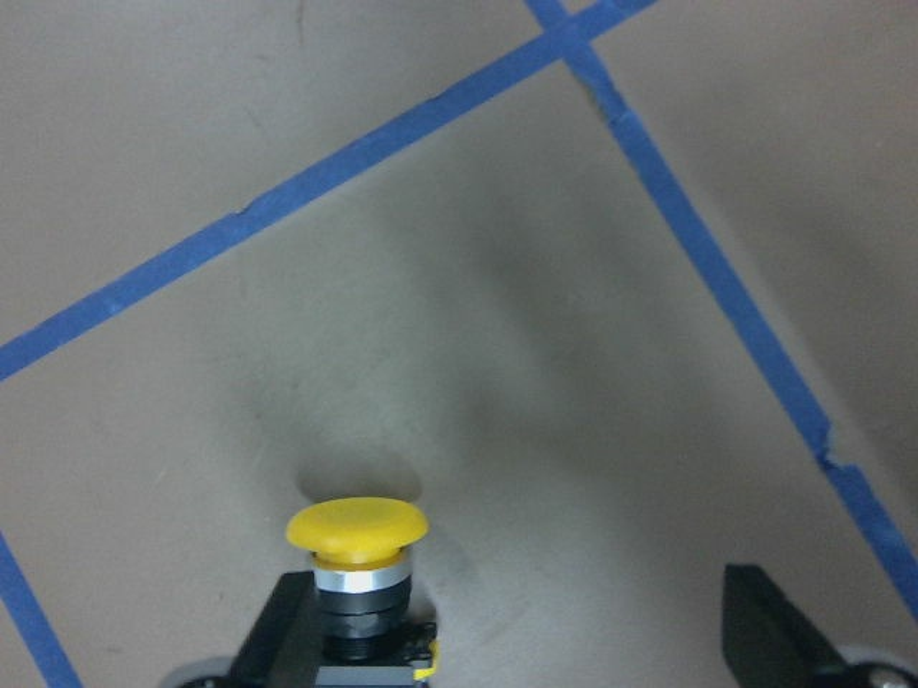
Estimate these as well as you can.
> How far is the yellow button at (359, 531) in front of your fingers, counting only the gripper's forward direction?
Approx. 0.4 in.
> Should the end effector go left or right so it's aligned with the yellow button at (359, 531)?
Looks like left.
